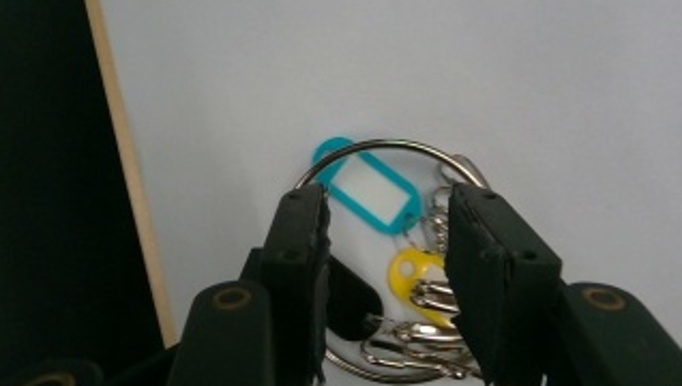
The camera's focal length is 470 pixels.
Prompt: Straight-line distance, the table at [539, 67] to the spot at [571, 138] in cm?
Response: about 3 cm

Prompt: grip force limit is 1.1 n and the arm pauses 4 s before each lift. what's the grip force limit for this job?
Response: the grip force limit is 1.1 n.

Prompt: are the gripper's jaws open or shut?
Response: the jaws are open, with a clear gap between them.

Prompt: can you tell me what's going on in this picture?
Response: a black two-fingered gripper is reaching over a large metal ring with colourful tags and metal clips on a pale surface.

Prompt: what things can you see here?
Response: a big metal ring, blue, yellow and black tags, some metal clips, and two black gripper fingers over a pale surface.

